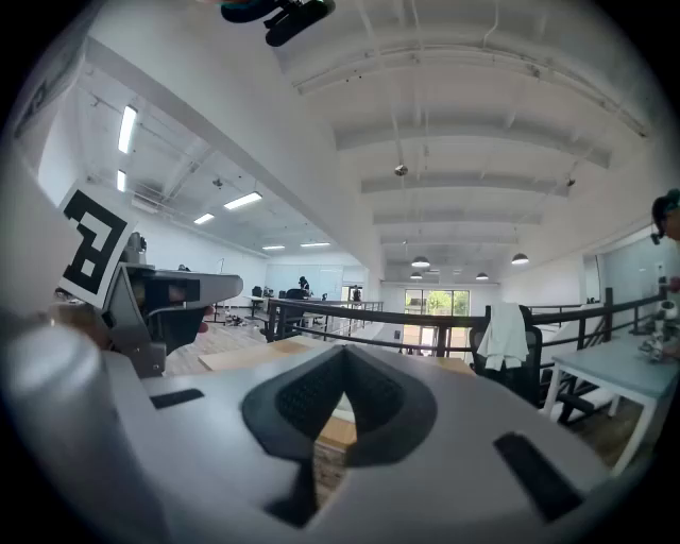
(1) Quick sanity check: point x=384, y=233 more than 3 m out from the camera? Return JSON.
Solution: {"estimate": true}
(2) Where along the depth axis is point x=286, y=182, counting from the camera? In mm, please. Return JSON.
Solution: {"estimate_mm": 1526}
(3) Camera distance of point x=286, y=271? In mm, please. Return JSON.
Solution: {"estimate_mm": 5915}
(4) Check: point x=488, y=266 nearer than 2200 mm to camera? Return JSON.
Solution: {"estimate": false}
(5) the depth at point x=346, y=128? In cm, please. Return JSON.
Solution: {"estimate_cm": 205.7}
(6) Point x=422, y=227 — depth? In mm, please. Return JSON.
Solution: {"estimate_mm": 4536}
